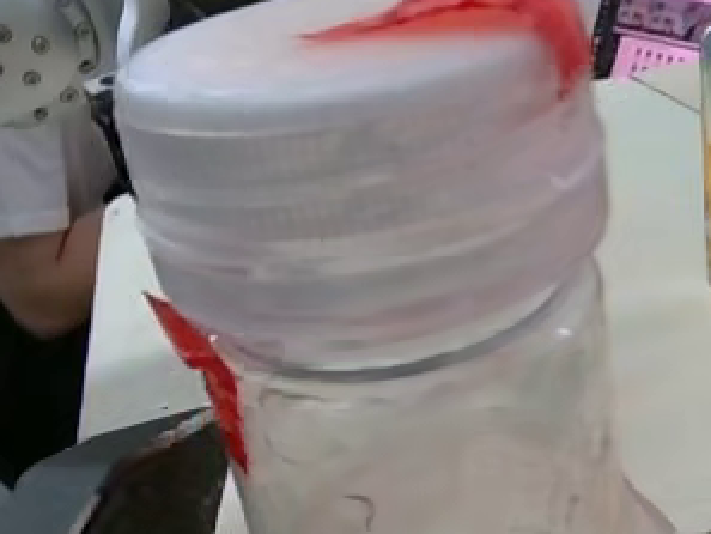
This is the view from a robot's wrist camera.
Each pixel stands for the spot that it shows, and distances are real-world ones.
distance from the spot at pixel (46, 34) to the spot at pixel (393, 302):
31.2 centimetres.
point-to-point distance the spot at pixel (542, 56)–the spot at pixel (329, 271):
2.1 centimetres.
range to the spot at pixel (542, 56):
6.5 centimetres.
